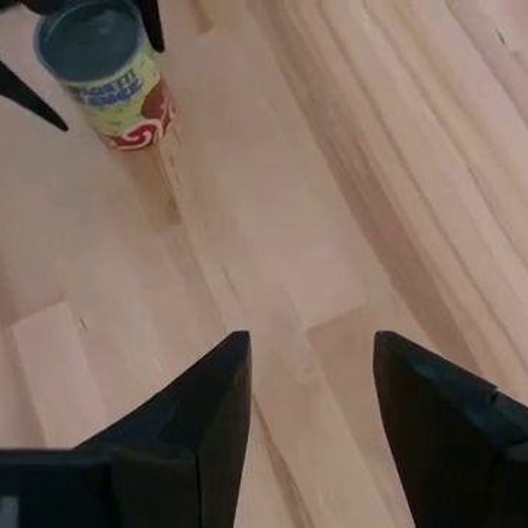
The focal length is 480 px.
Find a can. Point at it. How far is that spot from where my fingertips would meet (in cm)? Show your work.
Where the fingertips would meet: pixel (319, 349), depth ≈ 10.9 cm
Can: pixel (93, 44), depth ≈ 27.9 cm
Ahead = object depth - fingertip depth = 27.9 - 10.9 = 17.0 cm
Right of the fingertips ≈ -11.7 cm
Down from the fingertips ≈ -15.0 cm
Distance = √(ahead² + right² + down²) = √(17.0² + (-11.7)² + (-15.0)²) = 25.5 cm
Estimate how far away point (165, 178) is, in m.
0.344
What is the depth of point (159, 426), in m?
0.064
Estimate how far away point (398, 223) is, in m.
0.331
